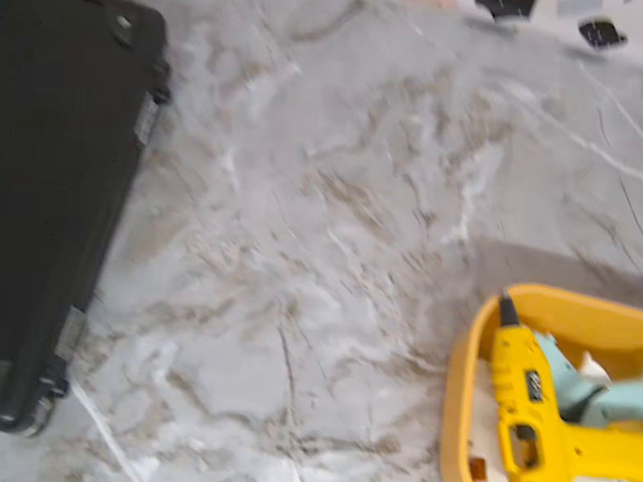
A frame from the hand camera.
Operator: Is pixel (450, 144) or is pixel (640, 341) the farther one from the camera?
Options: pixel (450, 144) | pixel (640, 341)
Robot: pixel (450, 144)
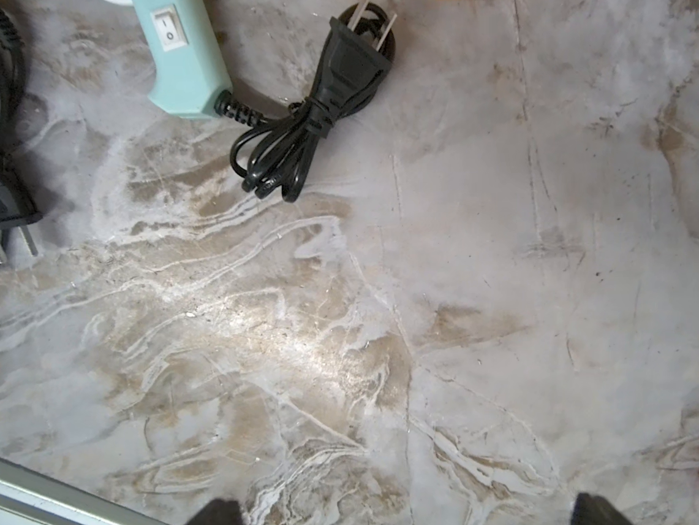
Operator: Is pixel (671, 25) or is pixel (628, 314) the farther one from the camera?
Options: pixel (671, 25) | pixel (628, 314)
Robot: pixel (628, 314)
